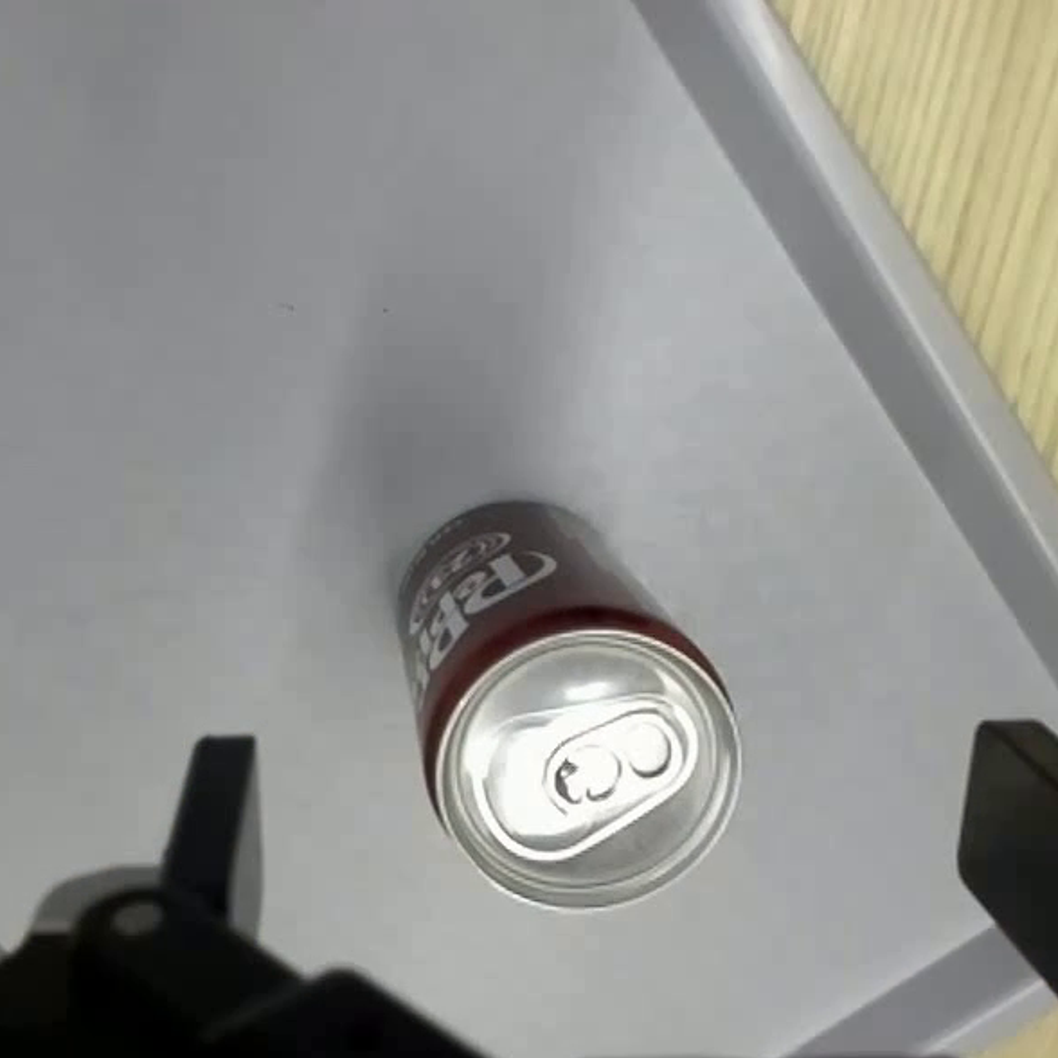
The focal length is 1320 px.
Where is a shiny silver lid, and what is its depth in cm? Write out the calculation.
Position in the image: (591, 735)
Opposite edges: (485, 872), (695, 662)
Span in pixels = √((695 − 485)² + (872 − 662)²) = 297 px
Actual span ≈ 5.3 cm
Distance from the camera = focal length × actual span ÷ span in pixels = 1320 × 5.3 ÷ 297 = 23.6 cm
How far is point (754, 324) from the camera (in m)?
0.312
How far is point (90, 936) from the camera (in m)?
0.114
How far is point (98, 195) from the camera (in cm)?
30.0
